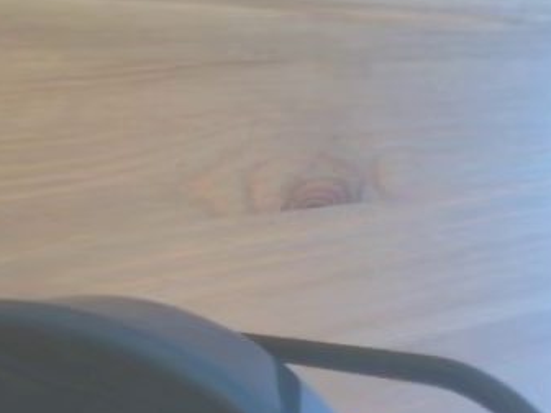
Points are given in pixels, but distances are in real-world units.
Distance from the spot at pixel x=5, y=104 to the spot at pixel x=218, y=208? Answer: about 0.069 metres
I need the depth offset of the spot at pixel x=371, y=228 relative to the spot at pixel x=15, y=148, please. Answer: about 0.076 metres
how far away is the spot at pixel x=218, y=208 from the camera in this shot Answer: about 0.285 metres
At what distance from the camera does the spot at pixel x=105, y=97 appear? Answer: about 0.266 metres
I'd like the distance from the camera to the spot at pixel x=5, y=104. Answer: about 0.246 metres
Please estimate how far the spot at pixel x=105, y=97 lies from the spot at pixel x=117, y=285. Answer: about 0.051 metres
Give me the range from the camera to the spot at pixel x=300, y=59. Answer: about 0.313 metres
Depth estimate for the spot at pixel x=117, y=285, please. Answer: about 0.260 metres
